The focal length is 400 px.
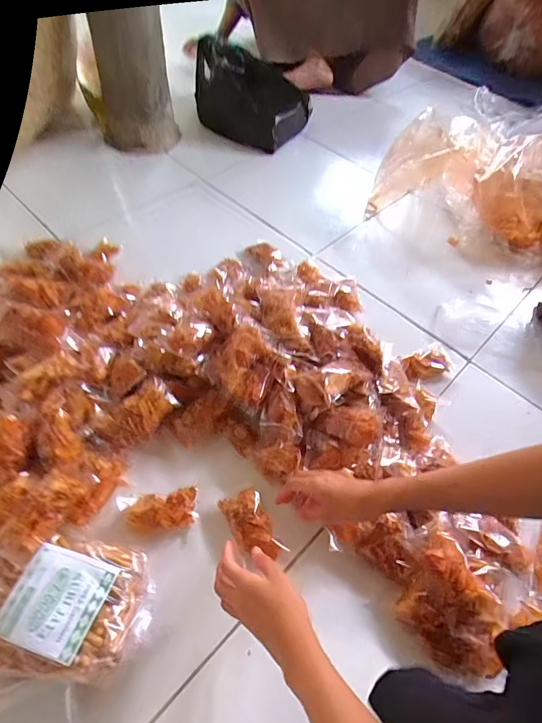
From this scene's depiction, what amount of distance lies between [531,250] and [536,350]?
0.288 m

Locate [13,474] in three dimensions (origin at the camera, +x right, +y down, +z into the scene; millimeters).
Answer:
(-340, 149, 522)

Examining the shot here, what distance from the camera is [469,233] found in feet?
3.084

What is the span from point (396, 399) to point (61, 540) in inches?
19.29

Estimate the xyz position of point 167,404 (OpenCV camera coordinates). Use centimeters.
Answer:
(-15.3, 6.4, 58.5)

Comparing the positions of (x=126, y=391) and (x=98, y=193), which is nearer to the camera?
(x=126, y=391)

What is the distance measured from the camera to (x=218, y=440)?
60.9 centimetres

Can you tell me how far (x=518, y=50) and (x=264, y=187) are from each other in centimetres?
123.1

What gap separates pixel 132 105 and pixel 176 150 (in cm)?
19.3

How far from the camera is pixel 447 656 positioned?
46.6 cm

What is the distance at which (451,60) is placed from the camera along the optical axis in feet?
4.884

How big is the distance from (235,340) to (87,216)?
42.69 inches

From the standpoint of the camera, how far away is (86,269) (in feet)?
2.478

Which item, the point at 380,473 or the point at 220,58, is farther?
the point at 220,58

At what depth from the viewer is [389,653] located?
472 mm

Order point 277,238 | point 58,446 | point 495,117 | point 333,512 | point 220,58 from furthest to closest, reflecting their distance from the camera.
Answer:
1. point 495,117
2. point 220,58
3. point 277,238
4. point 58,446
5. point 333,512

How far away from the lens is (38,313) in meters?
0.622

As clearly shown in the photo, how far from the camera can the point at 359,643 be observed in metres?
0.477

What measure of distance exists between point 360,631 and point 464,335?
1.838 ft

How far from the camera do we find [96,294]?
716 millimetres

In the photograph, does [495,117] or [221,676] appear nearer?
[221,676]

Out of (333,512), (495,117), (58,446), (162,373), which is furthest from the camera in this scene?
(495,117)

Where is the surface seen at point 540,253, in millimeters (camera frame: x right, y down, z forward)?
(625, -250, 916)
